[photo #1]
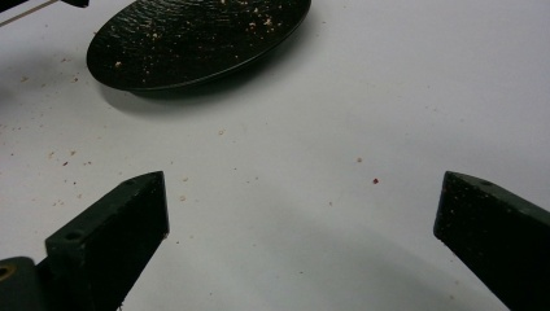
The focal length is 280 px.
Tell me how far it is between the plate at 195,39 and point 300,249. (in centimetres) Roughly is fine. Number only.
21
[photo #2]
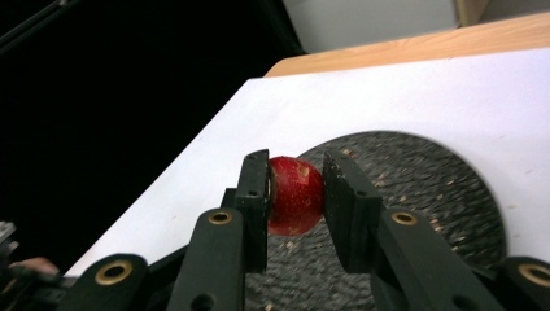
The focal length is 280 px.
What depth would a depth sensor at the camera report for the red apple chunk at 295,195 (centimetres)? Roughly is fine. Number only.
10
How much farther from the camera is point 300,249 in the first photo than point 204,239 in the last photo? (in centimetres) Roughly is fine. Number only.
7
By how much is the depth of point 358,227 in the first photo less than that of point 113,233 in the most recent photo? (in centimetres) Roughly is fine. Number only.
36
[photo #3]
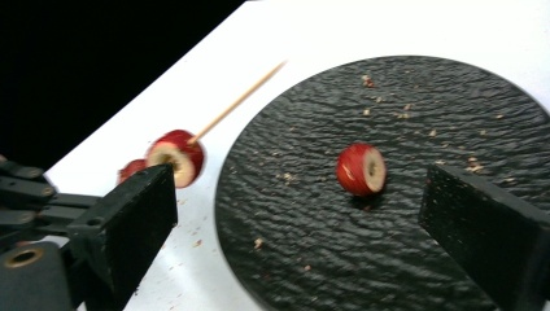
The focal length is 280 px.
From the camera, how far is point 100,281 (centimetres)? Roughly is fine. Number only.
6
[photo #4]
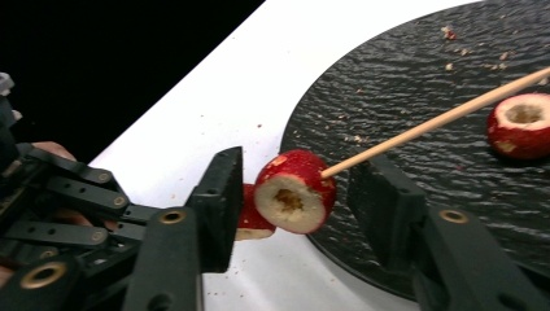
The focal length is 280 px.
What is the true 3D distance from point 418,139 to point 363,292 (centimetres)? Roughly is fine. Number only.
9
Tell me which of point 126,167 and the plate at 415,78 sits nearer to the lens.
plate at 415,78
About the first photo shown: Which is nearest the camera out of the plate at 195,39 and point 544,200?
point 544,200
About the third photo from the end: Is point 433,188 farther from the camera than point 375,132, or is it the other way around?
point 375,132
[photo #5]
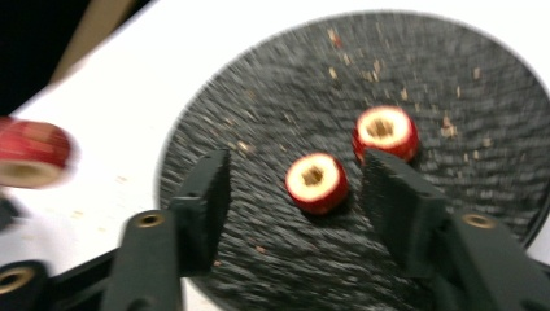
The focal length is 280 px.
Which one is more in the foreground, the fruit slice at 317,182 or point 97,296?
point 97,296
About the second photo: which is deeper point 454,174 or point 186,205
point 186,205
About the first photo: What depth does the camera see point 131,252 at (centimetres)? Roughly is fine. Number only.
7
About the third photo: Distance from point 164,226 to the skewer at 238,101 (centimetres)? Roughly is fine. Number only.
25
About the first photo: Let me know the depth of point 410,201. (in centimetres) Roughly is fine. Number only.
13
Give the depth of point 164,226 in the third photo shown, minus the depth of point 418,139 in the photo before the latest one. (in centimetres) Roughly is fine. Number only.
-9
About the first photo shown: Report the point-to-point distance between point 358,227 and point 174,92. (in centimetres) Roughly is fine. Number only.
18
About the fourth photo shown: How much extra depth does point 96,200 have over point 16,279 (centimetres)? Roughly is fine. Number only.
10
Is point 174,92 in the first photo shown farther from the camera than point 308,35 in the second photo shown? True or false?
False.
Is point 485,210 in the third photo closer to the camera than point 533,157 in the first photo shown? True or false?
True.
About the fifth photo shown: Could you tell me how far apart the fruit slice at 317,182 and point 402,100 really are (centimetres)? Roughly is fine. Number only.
7
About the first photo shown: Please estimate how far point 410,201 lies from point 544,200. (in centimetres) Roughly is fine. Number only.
5
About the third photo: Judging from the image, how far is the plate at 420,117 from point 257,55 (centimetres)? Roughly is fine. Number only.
25
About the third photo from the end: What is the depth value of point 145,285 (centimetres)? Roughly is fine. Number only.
22
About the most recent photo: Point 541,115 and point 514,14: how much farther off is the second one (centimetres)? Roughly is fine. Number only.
7
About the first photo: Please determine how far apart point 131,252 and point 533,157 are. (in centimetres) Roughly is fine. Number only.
18
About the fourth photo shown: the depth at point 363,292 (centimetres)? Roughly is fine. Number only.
14
